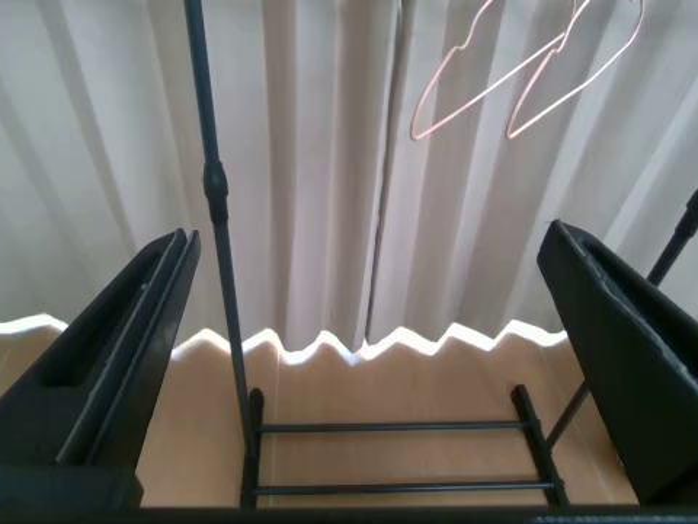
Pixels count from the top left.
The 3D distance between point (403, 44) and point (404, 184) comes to 12.5 inches.
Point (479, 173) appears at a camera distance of 45.3 inches.
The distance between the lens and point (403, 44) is 35.9 inches.
